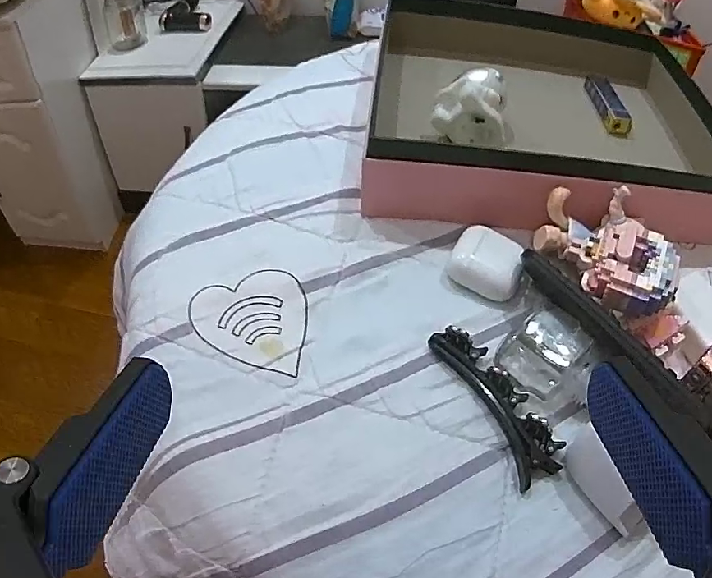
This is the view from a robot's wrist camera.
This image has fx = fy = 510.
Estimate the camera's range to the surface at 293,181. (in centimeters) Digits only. 32.9
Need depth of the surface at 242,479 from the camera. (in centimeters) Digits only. 21.7
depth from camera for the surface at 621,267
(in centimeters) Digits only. 23.3
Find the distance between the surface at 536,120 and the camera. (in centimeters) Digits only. 38.1
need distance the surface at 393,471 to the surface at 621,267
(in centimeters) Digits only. 15.0
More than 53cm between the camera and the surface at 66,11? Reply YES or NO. YES
